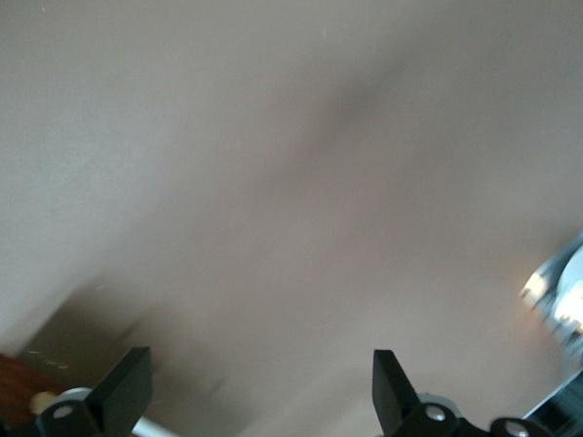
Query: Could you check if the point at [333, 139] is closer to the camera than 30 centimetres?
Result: no
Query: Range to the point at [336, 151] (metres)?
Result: approx. 0.517 metres
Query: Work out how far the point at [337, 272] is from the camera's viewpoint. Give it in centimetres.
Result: approx. 57.6 centimetres
